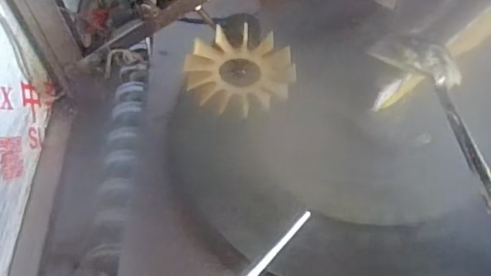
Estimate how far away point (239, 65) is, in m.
0.727
